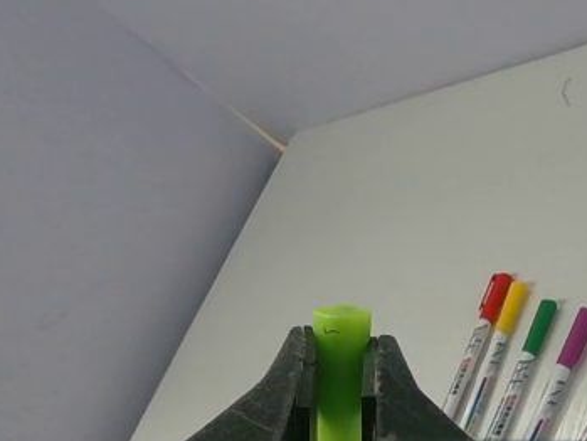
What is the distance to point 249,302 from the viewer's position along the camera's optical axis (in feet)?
2.616

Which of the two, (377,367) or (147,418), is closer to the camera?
(377,367)

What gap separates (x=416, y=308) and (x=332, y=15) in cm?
34.5

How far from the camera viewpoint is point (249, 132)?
3.339 ft

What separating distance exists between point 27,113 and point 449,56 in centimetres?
51.0

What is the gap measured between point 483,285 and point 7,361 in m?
0.581

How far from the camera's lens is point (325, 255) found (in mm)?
727

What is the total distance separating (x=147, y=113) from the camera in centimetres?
93.4

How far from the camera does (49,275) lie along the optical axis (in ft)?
2.781

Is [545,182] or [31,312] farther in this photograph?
[31,312]

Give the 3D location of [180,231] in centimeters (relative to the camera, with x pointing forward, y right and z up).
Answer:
(94.6, -15.3, -1.7)

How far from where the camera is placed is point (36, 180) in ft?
2.790

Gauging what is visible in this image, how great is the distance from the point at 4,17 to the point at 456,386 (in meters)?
0.697

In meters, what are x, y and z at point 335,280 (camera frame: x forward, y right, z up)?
(0.682, 0.044, -0.062)

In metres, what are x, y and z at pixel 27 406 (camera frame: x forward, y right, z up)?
(0.818, -0.315, -0.223)

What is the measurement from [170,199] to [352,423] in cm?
82.8

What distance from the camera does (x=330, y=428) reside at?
134 mm

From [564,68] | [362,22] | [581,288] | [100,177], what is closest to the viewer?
[581,288]

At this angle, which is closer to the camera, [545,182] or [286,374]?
[286,374]

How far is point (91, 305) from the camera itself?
2.855 ft

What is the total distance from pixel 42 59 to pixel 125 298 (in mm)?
312

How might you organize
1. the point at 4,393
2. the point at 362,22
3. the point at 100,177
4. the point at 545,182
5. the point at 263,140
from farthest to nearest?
the point at 263,140 → the point at 100,177 → the point at 4,393 → the point at 362,22 → the point at 545,182

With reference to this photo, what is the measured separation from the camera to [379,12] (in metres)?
0.691
